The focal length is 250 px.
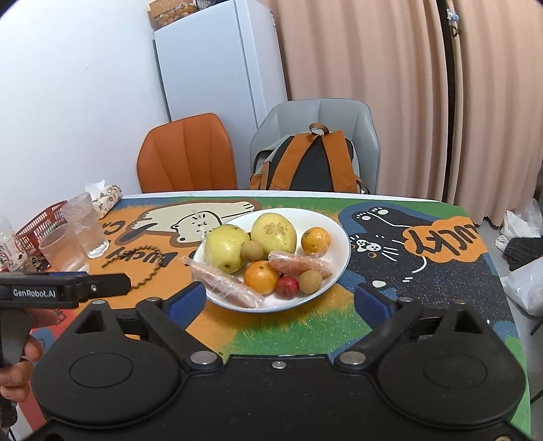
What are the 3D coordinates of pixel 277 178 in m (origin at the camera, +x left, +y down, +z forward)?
(0.004, -0.136, 0.764)

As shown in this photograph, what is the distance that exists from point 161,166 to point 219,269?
99.6 cm

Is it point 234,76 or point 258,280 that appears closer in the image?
point 258,280

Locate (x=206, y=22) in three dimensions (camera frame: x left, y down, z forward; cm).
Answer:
(33.0, -92.3, 85.3)

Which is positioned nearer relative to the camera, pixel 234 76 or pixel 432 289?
pixel 432 289

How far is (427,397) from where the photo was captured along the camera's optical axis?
0.123 feet

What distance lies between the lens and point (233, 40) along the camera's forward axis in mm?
892

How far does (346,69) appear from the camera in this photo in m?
1.225

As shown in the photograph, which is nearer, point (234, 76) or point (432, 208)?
point (432, 208)

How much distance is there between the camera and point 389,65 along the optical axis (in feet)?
3.662

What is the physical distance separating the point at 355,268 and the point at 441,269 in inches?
4.84

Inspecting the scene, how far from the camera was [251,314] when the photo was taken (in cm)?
28.5

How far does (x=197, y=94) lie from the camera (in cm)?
107.4

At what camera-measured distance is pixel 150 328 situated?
0.070m

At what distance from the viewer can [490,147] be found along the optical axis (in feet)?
3.612

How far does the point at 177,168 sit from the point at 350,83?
1.069 meters

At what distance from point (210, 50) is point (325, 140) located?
0.731 meters

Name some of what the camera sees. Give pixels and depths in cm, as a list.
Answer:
- white plate (341, 252): 30.5 cm
- small red fruit (288, 286): 27.9 cm
